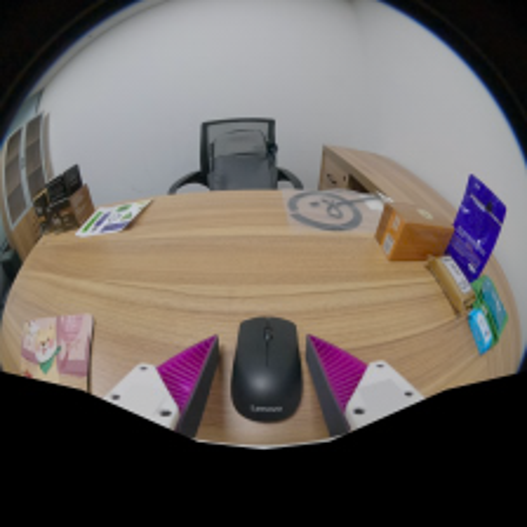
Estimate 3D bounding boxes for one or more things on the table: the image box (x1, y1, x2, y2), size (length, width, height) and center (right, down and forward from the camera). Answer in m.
- black computer mouse: [231, 318, 303, 421], [0.100, 0.056, 0.030], [0.002, 0.091, 0.164] m

